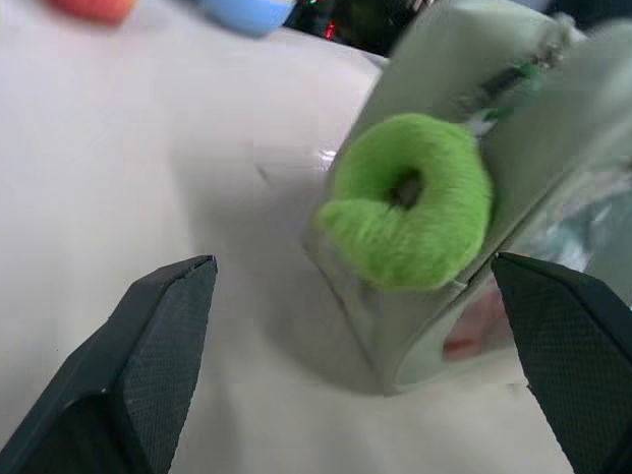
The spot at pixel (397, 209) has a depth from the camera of 13.0 cm.
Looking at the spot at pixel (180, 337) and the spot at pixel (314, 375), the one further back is the spot at pixel (314, 375).
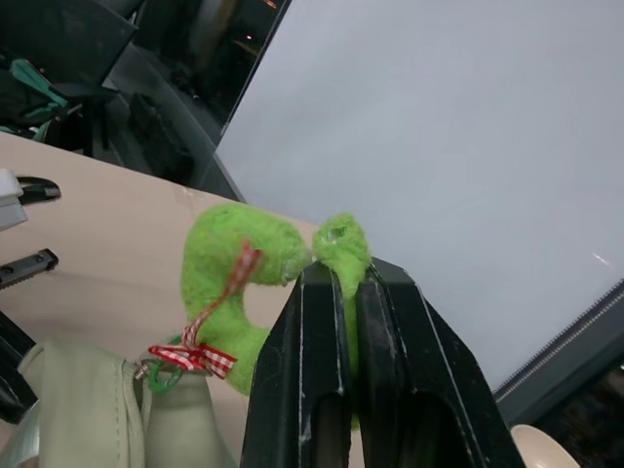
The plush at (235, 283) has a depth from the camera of 11.1 cm.
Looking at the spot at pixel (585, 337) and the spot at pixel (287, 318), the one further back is the spot at pixel (585, 337).
